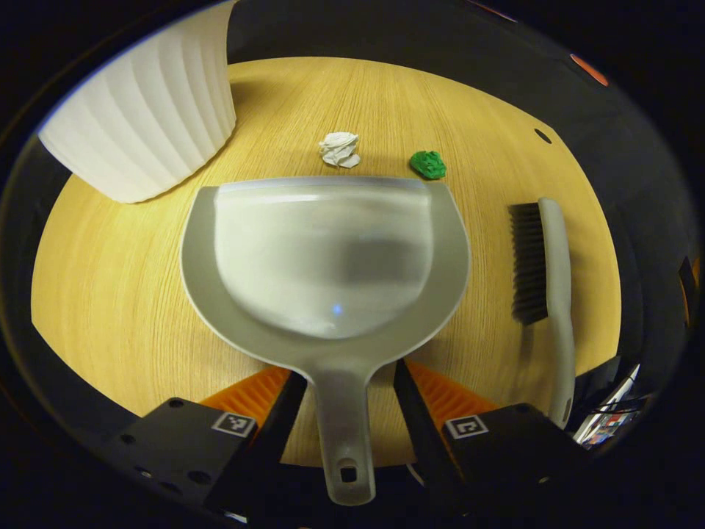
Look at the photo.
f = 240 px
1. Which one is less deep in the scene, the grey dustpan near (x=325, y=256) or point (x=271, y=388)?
Point (x=271, y=388).
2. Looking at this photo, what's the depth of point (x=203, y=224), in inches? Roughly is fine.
About 6 in.
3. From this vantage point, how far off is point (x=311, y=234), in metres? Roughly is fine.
About 0.17 m.
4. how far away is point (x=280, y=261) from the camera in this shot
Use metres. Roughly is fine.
About 0.17 m.
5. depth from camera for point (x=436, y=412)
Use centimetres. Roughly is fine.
About 8 cm.
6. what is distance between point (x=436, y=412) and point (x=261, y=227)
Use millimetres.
About 177 mm.
